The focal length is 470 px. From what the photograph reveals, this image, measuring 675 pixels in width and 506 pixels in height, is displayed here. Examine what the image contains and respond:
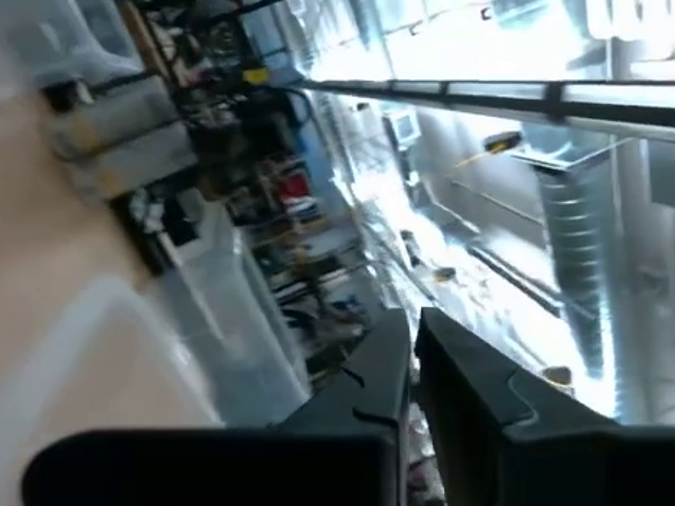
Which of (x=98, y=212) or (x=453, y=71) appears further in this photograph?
(x=453, y=71)

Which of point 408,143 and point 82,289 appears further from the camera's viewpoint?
point 408,143

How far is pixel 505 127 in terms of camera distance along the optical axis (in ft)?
11.953

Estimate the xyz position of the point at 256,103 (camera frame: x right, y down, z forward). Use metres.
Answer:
(-0.106, -0.197, 0.623)

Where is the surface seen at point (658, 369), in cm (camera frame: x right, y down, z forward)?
(215.0, 78.3, 301.6)

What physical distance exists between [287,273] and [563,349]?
8.599 feet

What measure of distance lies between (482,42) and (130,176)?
3252 mm

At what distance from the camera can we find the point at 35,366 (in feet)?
1.197

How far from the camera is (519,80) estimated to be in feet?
9.980

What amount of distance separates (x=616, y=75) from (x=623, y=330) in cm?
164.9

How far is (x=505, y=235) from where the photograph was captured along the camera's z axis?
4302 millimetres

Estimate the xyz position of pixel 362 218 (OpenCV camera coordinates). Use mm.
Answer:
(283, -380, 5164)

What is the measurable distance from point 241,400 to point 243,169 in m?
0.331

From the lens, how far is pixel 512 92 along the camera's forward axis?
2729 millimetres

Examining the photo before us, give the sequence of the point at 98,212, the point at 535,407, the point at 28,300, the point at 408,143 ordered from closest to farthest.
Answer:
the point at 535,407 < the point at 28,300 < the point at 98,212 < the point at 408,143

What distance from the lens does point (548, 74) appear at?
286.4cm

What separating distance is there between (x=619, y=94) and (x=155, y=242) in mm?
2233

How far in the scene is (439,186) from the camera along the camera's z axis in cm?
499.3

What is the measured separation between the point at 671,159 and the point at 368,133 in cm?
331.2

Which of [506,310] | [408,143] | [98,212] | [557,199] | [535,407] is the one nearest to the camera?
[535,407]

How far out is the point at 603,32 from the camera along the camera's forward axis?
2190 mm

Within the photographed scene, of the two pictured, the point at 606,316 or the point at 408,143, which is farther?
the point at 408,143

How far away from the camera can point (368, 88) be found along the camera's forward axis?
421.9cm
